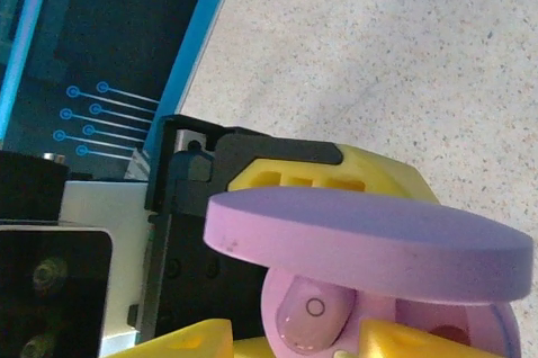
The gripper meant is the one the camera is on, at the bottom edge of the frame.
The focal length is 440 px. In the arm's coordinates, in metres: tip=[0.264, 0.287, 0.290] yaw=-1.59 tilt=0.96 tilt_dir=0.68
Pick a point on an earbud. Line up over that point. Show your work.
Earbud: at (315, 309)
Where the gripper would land: (318, 337)
Error right in the picture: about 0.001 m
Error up in the picture: about 0.007 m
Picture right, in the arm's axes = (cos(yaw), sin(yaw)) = (cos(-1.59), sin(-1.59)) = (-0.019, -1.000)
Picture up, in the arm's axes = (-sin(yaw), cos(yaw)) = (1.000, -0.019)
Move = error right * picture right + error up * picture up = 0.001 * (-0.019, -1.000) + 0.007 * (1.000, -0.019) = (0.007, -0.001) m
Target = tip + move = (0.264, 0.287) + (0.007, -0.001) = (0.271, 0.286) m
Length of the move = sqrt(0.007^2 + (-0.001)^2) = 0.007 m
Lined up to begin with (within 0.02 m)? 0.007 < 0.02, so yes
